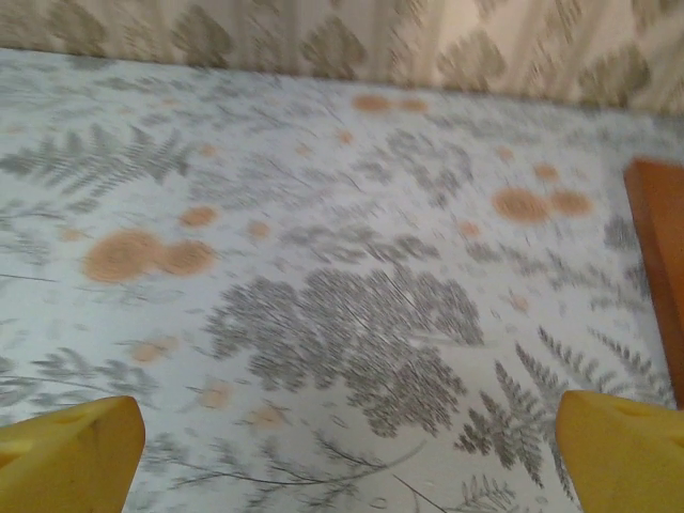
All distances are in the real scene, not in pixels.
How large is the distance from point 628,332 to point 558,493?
0.361ft

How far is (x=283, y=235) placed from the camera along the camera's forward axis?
0.933ft

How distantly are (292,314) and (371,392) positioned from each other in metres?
0.064

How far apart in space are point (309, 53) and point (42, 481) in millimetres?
446

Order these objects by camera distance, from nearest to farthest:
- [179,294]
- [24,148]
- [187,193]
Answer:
[179,294], [187,193], [24,148]

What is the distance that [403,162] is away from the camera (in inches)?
13.61

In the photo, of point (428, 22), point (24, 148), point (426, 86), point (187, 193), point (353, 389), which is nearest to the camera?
point (353, 389)

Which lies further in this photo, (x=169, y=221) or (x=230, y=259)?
(x=169, y=221)

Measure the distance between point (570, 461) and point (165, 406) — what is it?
180 mm

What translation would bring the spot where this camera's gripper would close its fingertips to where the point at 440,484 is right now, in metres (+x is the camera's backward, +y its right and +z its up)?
(-0.091, 0.041, -0.066)

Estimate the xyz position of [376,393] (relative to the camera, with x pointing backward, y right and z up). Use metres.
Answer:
(-0.212, 0.016, -0.070)

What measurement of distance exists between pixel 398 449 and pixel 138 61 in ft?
1.561

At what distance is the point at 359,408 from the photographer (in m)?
0.206

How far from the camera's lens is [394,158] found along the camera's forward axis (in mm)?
350

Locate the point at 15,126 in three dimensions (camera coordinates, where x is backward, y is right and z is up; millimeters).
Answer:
(-362, -289, 114)

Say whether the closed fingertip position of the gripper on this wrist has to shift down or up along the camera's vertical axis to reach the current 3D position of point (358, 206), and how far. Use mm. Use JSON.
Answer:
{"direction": "up", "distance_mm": 72}

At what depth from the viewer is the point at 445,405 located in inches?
8.21

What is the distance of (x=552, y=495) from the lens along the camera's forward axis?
18.2 centimetres

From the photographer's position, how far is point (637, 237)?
11.64 inches

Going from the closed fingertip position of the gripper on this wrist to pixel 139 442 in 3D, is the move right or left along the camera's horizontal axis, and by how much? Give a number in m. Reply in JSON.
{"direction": "left", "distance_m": 0.048}

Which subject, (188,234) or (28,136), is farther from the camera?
(28,136)

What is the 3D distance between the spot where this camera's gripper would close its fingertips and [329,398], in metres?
0.121

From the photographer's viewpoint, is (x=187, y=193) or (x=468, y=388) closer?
(x=468, y=388)

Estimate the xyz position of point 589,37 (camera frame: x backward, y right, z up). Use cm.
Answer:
(-38.9, 23.1, 20.6)

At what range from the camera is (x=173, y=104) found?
396 mm

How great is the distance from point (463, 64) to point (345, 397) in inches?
14.23

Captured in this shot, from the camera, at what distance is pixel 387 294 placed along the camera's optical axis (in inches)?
10.01
